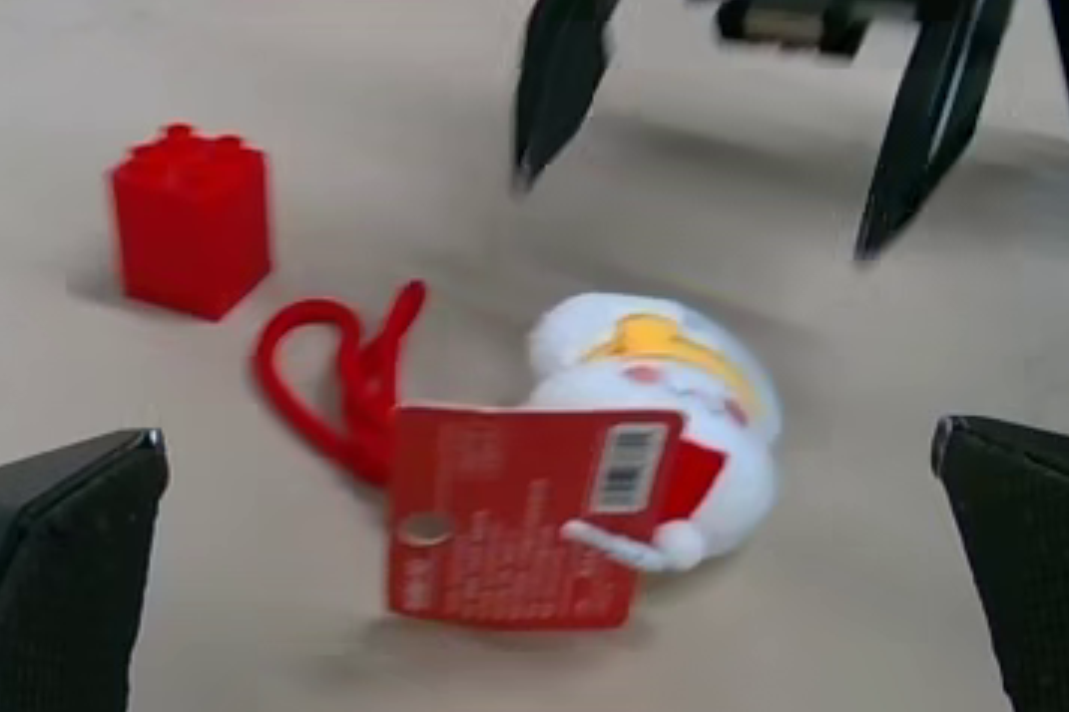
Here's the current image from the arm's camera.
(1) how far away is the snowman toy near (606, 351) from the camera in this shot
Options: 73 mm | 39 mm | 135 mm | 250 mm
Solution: 250 mm
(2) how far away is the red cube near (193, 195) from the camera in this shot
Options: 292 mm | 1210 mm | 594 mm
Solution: 292 mm
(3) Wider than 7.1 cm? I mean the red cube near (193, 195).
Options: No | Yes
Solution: No
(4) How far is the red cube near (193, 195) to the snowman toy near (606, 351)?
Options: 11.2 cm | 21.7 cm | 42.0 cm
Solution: 11.2 cm
